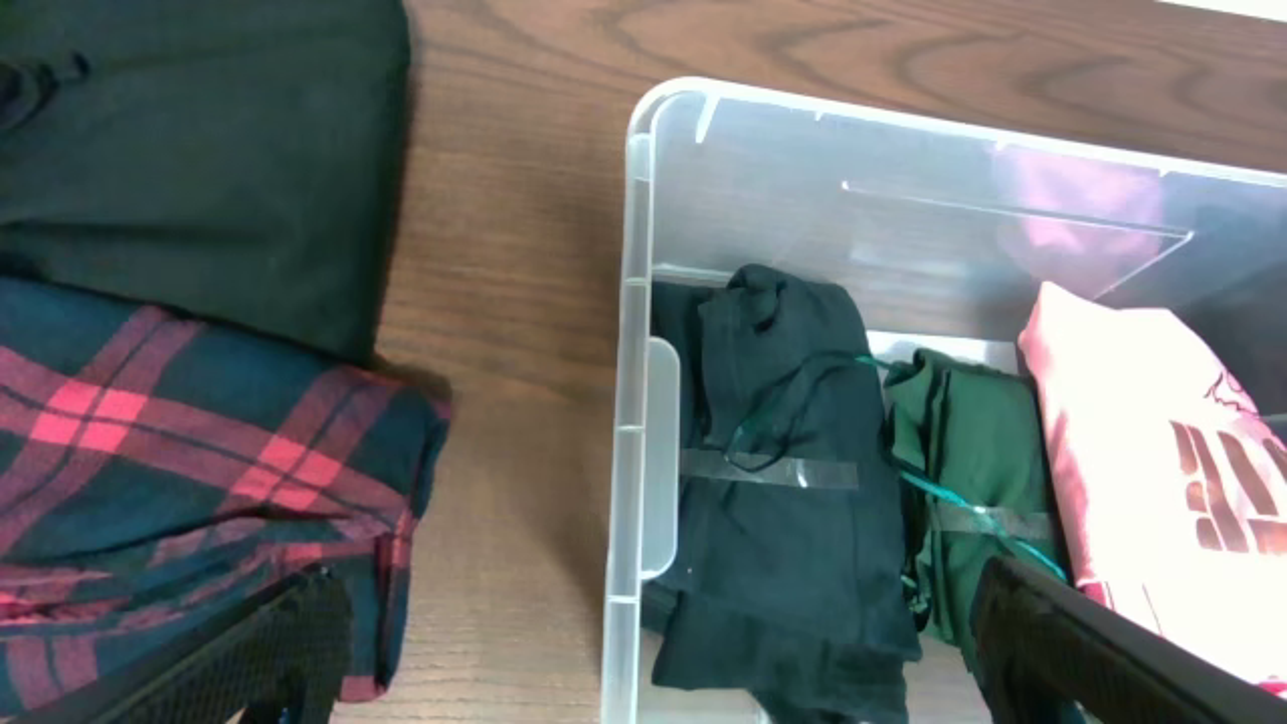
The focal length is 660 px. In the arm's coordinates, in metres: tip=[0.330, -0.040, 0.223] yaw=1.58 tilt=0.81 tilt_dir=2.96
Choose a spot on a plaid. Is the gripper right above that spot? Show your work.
Plaid: at (216, 459)
Spot straight below the gripper: (548, 588)
Offset right in the image ≈ -0.136 m
Offset up in the image ≈ 0.047 m
Image right, in the arm's axes = (cos(yaw), sin(yaw)) = (cos(1.58), sin(1.58)) = (-0.009, 1.000)
Image up, in the arm's axes = (-sin(yaw), cos(yaw)) = (-1.000, -0.009)
Move = offset right × image right + offset up × image up = -0.136 × (-0.009, 1.000) + 0.047 × (-1.000, -0.009) = (-0.046, -0.136) m
Goal = tip + move = (0.330, -0.040) + (-0.046, -0.136) = (0.284, -0.176) m
Distance to move = √((-0.046)² + (-0.136)²) = 0.144 m
Lined up (within 0.02 m)? 0.144 ≥ 0.02, so no
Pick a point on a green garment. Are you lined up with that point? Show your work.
Green garment: at (962, 431)
Spot straight below the gripper: (548, 588)
Offset right in the image ≈ 0.184 m
Offset up in the image ≈ 0.070 m
Image right, in the arm's axes = (cos(yaw), sin(yaw)) = (cos(1.58), sin(1.58)) = (-0.009, 1.000)
Image up, in the arm's axes = (-sin(yaw), cos(yaw)) = (-1.000, -0.009)
Move = offset right × image right + offset up × image up = 0.184 × (-0.009, 1.000) + 0.070 × (-1.000, -0.009) = (-0.072, 0.183) m
Goal = tip + move = (0.330, -0.040) + (-0.072, 0.183) = (0.258, 0.143) m
Distance to move = √((-0.072)² + 0.183²) = 0.197 m
Lined up (within 0.02 m)? 0.197 ≥ 0.02, so no
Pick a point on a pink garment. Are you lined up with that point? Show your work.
Pink garment: at (1169, 459)
Spot straight below the gripper: (548, 588)
Offset right in the image ≈ 0.288 m
Offset up in the image ≈ 0.059 m
Image right, in the arm's axes = (cos(yaw), sin(yaw)) = (cos(1.58), sin(1.58)) = (-0.009, 1.000)
Image up, in the arm's axes = (-sin(yaw), cos(yaw)) = (-1.000, -0.009)
Move = offset right × image right + offset up × image up = 0.288 × (-0.009, 1.000) + 0.059 × (-1.000, -0.009) = (-0.062, 0.287) m
Goal = tip + move = (0.330, -0.040) + (-0.062, 0.287) = (0.268, 0.247) m
Distance to move = √((-0.062)² + 0.287²) = 0.294 m
Lined up (within 0.02 m)? 0.294 ≥ 0.02, so no
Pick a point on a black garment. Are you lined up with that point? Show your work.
Black garment: at (204, 161)
Spot straight below the gripper: (548, 588)
Offset right in the image ≈ -0.166 m
Offset up in the image ≈ 0.179 m
Image right, in the arm's axes = (cos(yaw), sin(yaw)) = (cos(1.58), sin(1.58)) = (-0.009, 1.000)
Image up, in the arm's axes = (-sin(yaw), cos(yaw)) = (-1.000, -0.009)
Move = offset right × image right + offset up × image up = -0.166 × (-0.009, 1.000) + 0.179 × (-1.000, -0.009) = (-0.178, -0.168) m
Goal = tip + move = (0.330, -0.040) + (-0.178, -0.168) = (0.152, -0.208) m
Distance to move = √((-0.178)² + (-0.168)²) = 0.245 m
Lined up (within 0.02 m)? 0.245 ≥ 0.02, so no
